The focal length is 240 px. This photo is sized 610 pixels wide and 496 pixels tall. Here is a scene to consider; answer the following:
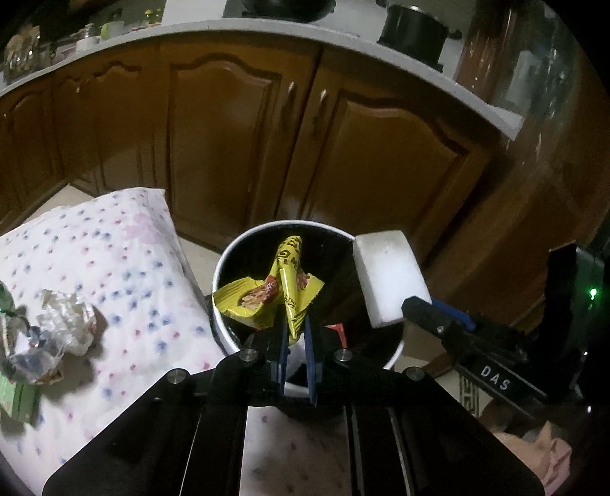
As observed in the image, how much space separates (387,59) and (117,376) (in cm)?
59.5

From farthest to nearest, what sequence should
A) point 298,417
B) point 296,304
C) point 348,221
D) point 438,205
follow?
point 348,221, point 438,205, point 298,417, point 296,304

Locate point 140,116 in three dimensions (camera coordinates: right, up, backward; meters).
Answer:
(-0.484, 0.425, -0.532)

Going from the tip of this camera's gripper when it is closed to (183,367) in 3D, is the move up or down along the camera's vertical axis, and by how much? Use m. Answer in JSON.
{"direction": "down", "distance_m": 0.059}

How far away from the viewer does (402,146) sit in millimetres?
444

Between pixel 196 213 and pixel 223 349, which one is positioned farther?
pixel 196 213

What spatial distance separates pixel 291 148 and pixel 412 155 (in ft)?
0.924

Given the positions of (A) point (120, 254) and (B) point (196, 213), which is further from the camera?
(B) point (196, 213)

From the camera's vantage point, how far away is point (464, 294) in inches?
20.63

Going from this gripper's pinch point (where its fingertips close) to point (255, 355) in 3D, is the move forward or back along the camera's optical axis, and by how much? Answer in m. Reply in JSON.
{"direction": "back", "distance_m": 0.051}

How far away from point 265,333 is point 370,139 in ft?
1.605

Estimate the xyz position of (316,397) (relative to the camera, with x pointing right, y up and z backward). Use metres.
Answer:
(0.008, -0.050, -0.069)

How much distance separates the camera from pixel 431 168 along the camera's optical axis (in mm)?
450

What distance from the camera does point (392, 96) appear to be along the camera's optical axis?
0.378 metres

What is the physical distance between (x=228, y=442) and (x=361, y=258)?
170 mm

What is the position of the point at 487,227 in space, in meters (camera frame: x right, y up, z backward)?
(0.496, 0.061, -0.450)

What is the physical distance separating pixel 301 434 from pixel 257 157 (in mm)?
565

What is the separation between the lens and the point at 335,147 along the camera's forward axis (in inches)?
19.42

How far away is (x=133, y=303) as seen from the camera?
0.181 meters

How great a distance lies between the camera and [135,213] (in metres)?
0.261

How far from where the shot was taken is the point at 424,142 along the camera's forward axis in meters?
0.419

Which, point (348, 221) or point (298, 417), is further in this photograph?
point (348, 221)

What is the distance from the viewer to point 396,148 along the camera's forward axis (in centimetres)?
45.1

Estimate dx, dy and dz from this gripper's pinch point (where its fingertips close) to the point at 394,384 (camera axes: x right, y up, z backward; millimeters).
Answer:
(35, -11, 63)

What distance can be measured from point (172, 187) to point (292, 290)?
2.420 ft

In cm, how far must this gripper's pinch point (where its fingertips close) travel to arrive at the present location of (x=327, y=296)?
22.0

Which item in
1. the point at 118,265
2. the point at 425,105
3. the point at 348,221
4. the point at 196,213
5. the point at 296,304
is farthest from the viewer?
the point at 196,213
